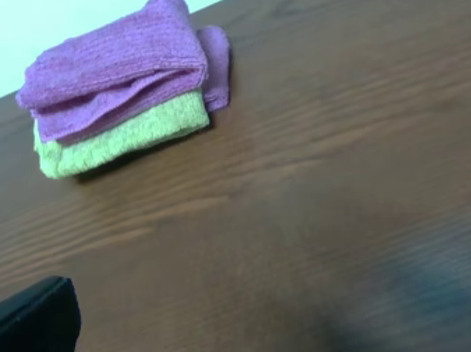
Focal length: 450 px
approach-axis distance from the fingertips to the lime-green microfiber cloth near [174, 118]: 27.5 cm
lateral gap from the gripper to the purple cloth near [123, 68]: 12.3 cm left
remaining TCP advance to the purple cloth near [123, 68]: 27.2 cm
the lime-green microfiber cloth near [174, 118] sideways distance from gripper: 8.7 cm left
